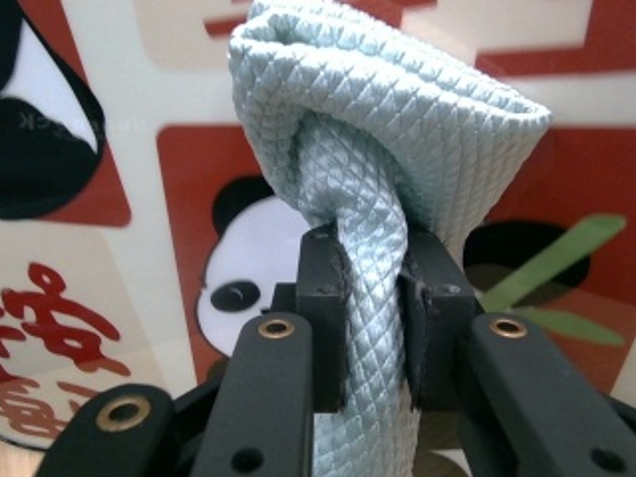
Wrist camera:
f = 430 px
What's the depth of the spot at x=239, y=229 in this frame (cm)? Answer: approximately 12 cm
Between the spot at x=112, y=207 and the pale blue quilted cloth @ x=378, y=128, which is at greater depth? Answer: the spot at x=112, y=207
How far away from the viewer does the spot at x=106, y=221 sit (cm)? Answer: approximately 13 cm
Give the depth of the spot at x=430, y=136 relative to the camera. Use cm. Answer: approximately 8 cm
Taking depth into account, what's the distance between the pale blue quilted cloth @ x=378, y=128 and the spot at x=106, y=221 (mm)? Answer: approximately 92 mm
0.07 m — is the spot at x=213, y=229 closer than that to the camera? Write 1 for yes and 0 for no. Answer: 0
